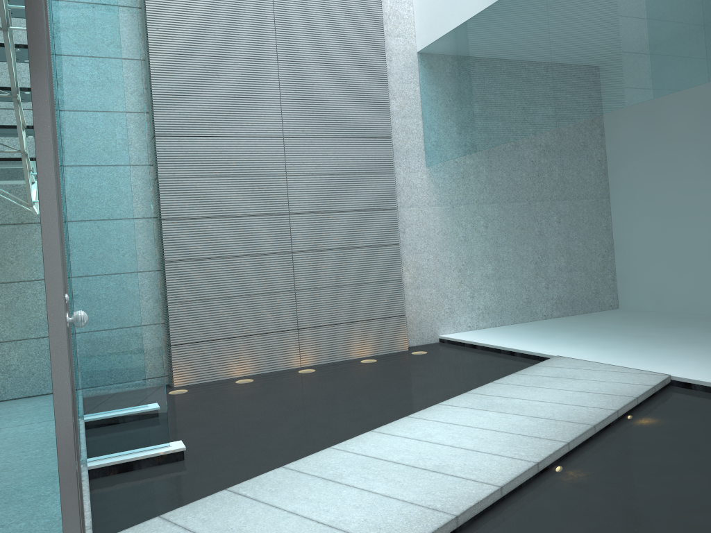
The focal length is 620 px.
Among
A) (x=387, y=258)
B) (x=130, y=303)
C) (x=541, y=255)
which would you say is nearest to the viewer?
(x=130, y=303)

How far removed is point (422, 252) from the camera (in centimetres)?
567

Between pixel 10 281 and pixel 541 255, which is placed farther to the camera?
pixel 541 255

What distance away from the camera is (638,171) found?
6.33m

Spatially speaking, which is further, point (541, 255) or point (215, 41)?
point (541, 255)

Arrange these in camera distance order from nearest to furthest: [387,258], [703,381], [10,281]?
[703,381]
[10,281]
[387,258]

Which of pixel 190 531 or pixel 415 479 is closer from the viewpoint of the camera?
pixel 190 531

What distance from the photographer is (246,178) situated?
4.82 metres

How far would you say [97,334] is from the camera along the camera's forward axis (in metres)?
2.75

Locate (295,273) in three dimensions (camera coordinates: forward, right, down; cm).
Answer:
(495, -48, 22)

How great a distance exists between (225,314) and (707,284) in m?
4.39

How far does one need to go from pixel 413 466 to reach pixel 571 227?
4613 millimetres

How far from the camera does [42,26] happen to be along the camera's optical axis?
1080mm

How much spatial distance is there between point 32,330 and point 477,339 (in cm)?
347

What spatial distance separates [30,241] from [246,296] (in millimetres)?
1565

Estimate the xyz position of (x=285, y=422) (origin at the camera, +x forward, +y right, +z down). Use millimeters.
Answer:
(3339, -379, 965)

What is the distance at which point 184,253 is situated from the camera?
4595 mm

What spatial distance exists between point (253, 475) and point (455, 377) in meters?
1.91

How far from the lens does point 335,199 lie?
5135mm

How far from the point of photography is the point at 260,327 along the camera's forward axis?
481cm

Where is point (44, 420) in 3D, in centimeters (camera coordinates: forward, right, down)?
(358, -181, 102)

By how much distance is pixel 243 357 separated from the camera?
15.6 feet

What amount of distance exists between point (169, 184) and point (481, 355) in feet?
8.98
